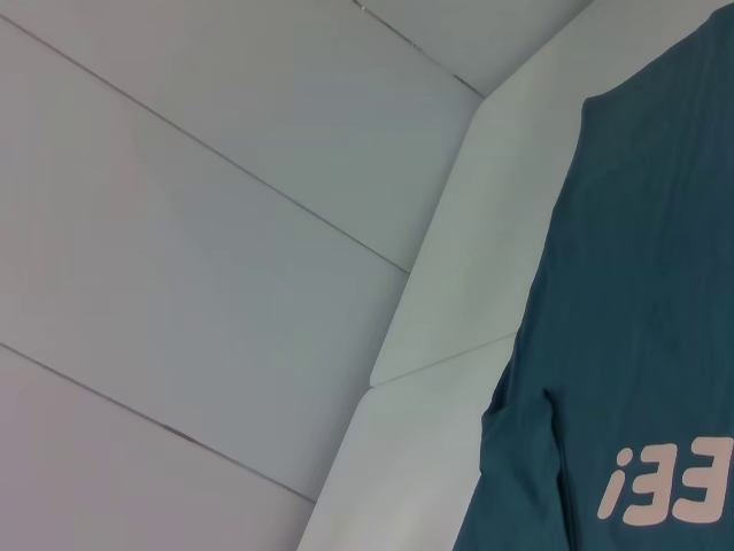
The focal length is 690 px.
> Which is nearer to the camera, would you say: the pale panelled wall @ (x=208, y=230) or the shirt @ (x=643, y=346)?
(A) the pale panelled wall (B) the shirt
B
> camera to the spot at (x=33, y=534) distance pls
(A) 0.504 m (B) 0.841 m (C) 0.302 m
B
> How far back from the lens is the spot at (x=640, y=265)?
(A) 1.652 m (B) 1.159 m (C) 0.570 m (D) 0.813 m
C
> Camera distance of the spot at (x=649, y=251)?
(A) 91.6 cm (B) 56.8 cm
B
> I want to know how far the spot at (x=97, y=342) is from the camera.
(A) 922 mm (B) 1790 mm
A
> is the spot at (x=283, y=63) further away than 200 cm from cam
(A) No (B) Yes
A
